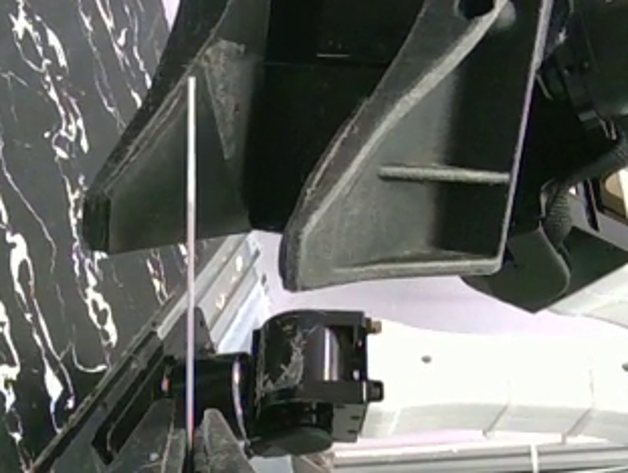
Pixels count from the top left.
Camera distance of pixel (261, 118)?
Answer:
0.232 meters
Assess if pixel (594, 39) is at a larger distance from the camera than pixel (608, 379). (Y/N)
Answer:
N
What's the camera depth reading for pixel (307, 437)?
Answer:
0.484 meters
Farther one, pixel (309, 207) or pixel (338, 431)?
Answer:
pixel (338, 431)
